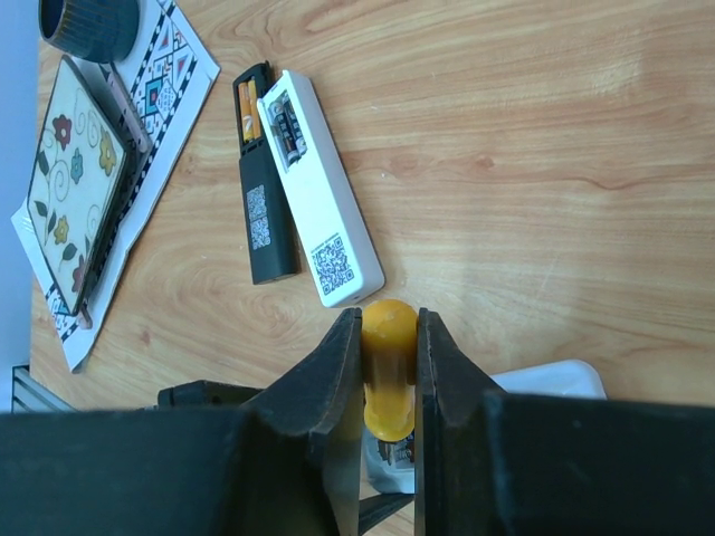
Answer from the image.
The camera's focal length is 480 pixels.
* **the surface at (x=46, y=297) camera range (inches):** 24.6
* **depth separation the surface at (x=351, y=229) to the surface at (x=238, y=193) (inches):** 3.9
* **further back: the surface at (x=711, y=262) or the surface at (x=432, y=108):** surface at (x=432, y=108)
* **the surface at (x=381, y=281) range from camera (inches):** 10.5
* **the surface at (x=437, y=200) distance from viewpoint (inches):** 9.7
